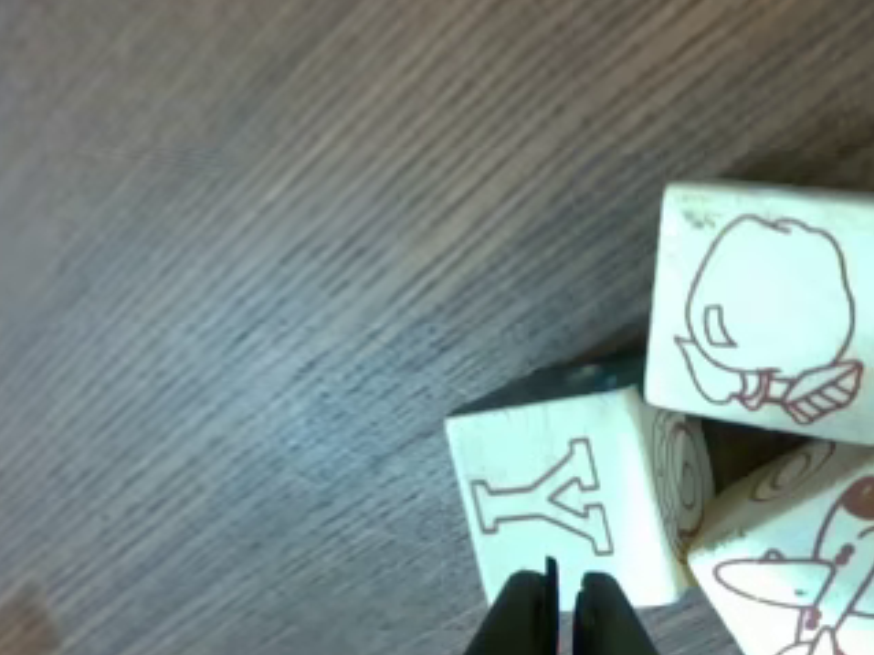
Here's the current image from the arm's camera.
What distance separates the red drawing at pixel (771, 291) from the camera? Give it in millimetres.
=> 108
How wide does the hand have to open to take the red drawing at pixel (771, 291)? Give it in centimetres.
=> 2.0
